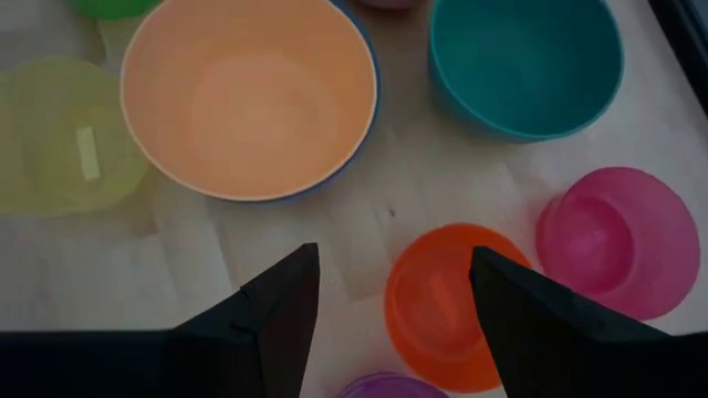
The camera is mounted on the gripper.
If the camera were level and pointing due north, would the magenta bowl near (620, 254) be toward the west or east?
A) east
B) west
A

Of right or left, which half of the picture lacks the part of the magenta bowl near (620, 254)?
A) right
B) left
B

